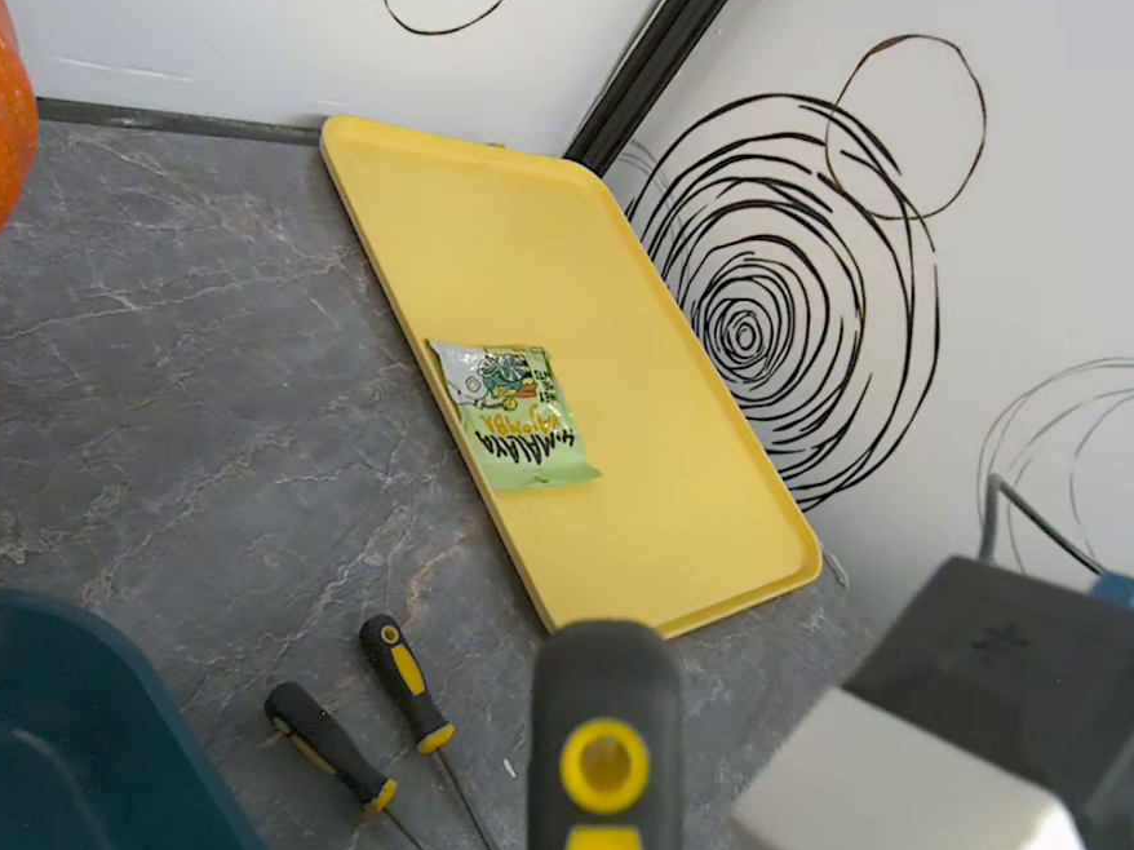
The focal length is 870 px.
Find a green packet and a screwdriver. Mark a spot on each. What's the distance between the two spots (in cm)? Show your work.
Green packet: pixel (499, 384), depth ~ 52.7 cm
Screwdriver: pixel (388, 647), depth ~ 38.4 cm
Difference in the image plane ~ 12.9 cm
Depth difference = 52.7 - 38.4 = 14.3 cm
Total distance = sqrt(difference in the image plane**2 + depth difference**2) = sqrt(12.9**2 + 14.3**2) = 19.3 cm
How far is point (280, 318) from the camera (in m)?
0.47
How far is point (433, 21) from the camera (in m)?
0.59
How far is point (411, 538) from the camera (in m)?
0.44
